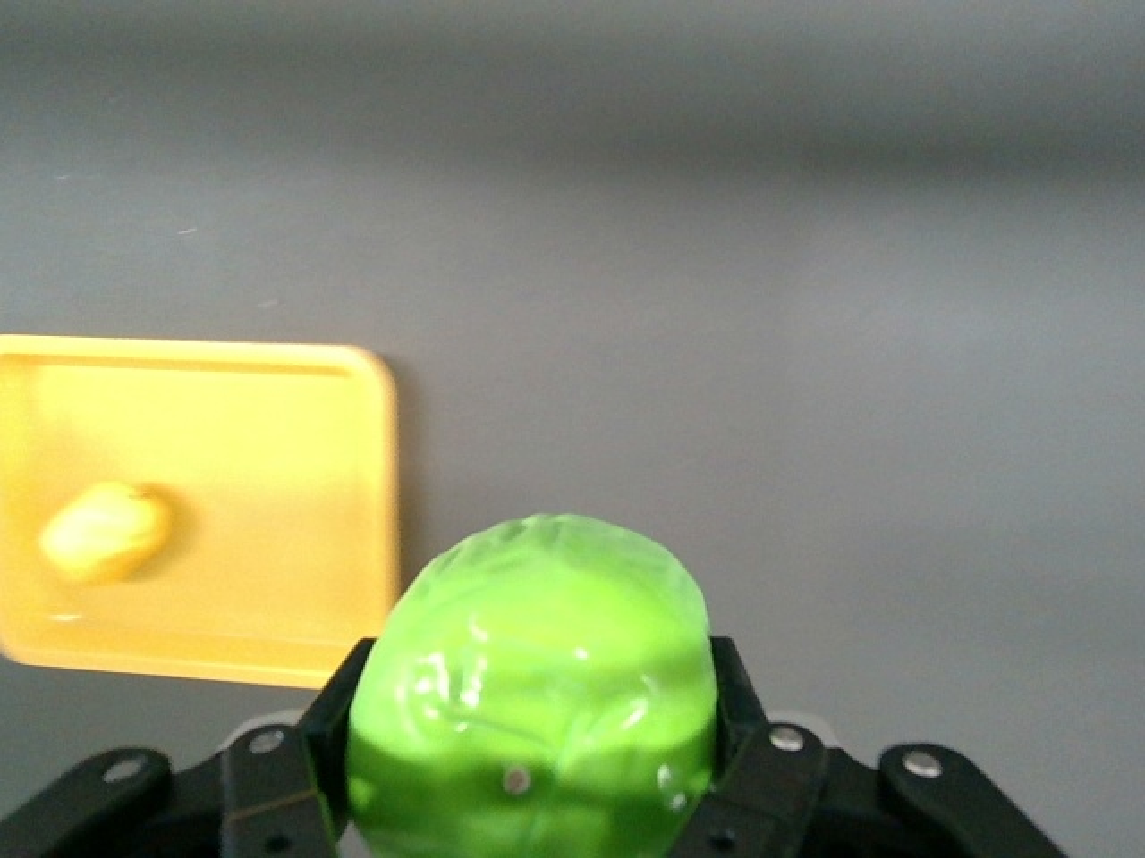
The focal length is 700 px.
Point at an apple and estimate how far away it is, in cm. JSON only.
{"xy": [526, 690], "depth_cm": 11.8}
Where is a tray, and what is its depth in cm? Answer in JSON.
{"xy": [267, 449], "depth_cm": 53.0}
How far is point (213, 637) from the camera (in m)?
0.555
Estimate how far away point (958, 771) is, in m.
0.100
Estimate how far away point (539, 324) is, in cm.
50.2
